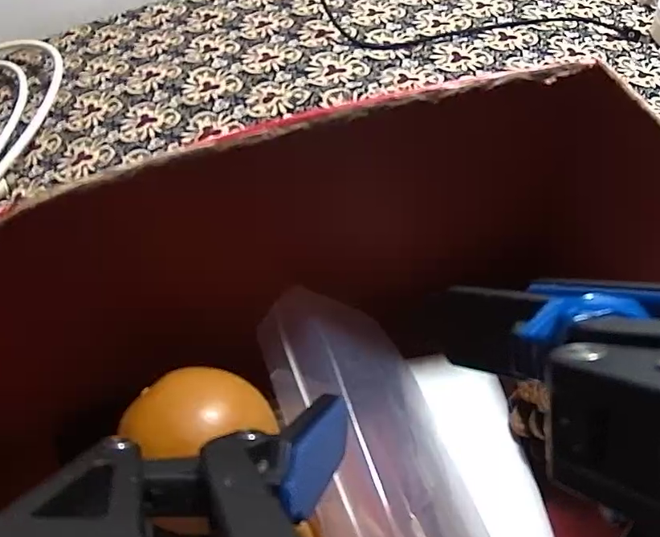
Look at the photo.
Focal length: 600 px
[INFO] pixel column 412, row 500 depth (from camera): 181 mm.
[INFO] pixel column 183, row 439 depth: 169 mm.
[INFO] depth at pixel column 362, row 411: 196 mm.
